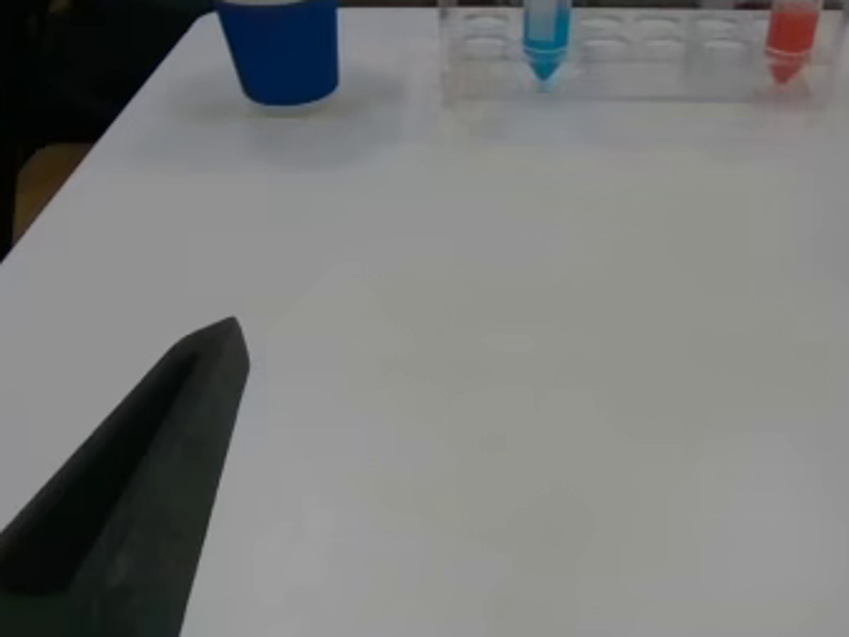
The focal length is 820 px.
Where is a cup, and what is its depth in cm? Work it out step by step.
Position in the image: (275, 33)
Endpoints: (220, 20), (333, 20)
Span in the image = 333 - 220 = 113 px
True span ≈ 6.3 cm
Depth = focal length * true span / span in the image = 820 * 6.3 / 113 = 45.7 cm
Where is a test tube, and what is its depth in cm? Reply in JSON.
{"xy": [545, 59], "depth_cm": 48.8}
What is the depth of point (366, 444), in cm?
30.1
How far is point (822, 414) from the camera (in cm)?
31.2
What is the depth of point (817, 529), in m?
0.272
